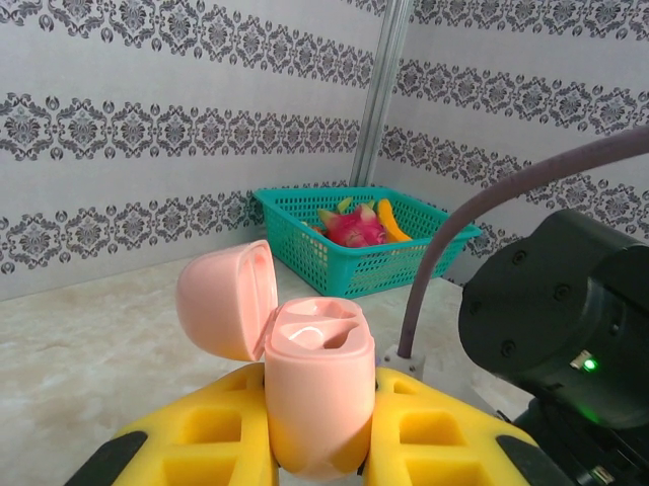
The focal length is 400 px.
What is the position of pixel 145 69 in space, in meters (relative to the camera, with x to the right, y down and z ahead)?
(-0.215, -0.221, 0.494)

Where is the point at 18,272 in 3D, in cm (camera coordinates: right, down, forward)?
(-35.6, 3.2, 47.0)

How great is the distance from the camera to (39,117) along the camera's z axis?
0.431 m

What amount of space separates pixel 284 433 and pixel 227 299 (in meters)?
0.027

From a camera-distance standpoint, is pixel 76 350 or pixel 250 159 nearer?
pixel 76 350

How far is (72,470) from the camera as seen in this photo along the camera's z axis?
0.303 meters

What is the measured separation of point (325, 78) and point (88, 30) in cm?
40.8

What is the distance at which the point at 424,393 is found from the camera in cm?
7.8

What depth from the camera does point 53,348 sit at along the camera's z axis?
41.3cm

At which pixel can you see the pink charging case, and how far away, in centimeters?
(315, 406), 6.7 centimeters

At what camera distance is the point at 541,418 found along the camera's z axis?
0.194 m

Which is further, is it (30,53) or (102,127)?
(102,127)

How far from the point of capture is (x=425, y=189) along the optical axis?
83.6 centimetres

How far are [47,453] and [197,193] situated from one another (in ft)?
1.302

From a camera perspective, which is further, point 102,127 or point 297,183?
point 297,183

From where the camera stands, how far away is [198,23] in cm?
52.3

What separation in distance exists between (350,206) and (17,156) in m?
0.556

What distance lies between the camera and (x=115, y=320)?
47.3 centimetres
